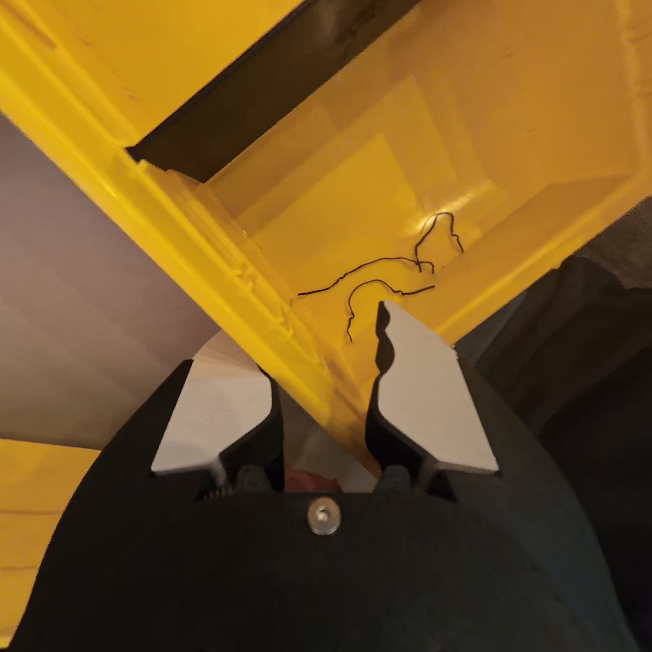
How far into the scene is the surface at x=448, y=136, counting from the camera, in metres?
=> 0.166 metres
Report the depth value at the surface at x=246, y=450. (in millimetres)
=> 65 millimetres
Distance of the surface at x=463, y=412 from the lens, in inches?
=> 2.8 inches
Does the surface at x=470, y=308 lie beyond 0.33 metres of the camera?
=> no
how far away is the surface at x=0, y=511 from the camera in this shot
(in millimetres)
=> 129 millimetres
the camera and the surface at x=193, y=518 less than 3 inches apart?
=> yes
